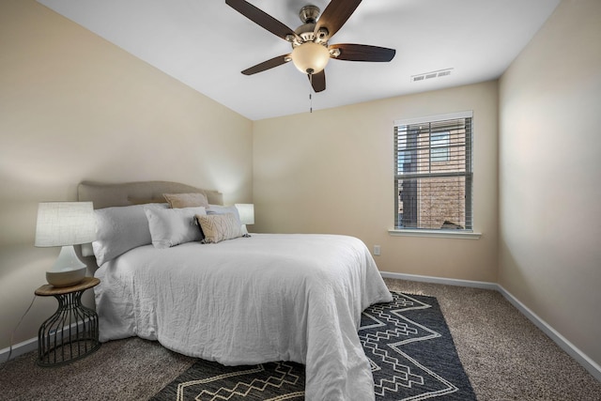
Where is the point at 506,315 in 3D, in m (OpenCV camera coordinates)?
(1.94, 1.08, 2.38)

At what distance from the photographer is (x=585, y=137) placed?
64.8 inches

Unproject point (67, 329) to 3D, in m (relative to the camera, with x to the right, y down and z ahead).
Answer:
(-1.85, 1.02, 2.01)

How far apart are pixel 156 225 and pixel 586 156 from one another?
3.15 m

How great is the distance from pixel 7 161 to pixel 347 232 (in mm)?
3528

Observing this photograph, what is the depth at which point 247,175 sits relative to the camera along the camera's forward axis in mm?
4379

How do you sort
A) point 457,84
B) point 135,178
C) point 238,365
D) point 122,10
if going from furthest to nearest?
point 457,84, point 135,178, point 122,10, point 238,365

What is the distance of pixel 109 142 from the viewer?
7.66ft

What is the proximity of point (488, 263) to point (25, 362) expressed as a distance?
441cm

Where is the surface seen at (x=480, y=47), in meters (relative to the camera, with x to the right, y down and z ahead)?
(1.71, -1.46, 2.41)

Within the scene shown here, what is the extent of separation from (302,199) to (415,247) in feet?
5.95

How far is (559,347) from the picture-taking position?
184cm

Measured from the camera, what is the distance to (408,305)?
2592mm

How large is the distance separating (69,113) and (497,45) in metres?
3.82

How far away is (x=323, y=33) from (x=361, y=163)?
2206 millimetres

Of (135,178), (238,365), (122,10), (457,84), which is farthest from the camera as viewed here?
(457,84)

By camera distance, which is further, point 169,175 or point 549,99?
point 169,175

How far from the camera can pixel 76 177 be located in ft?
6.90

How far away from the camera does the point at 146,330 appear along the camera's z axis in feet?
6.17

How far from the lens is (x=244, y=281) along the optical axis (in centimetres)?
155

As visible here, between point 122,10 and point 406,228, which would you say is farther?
point 406,228

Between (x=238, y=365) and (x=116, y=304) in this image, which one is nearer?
(x=238, y=365)

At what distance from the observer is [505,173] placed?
9.27 ft
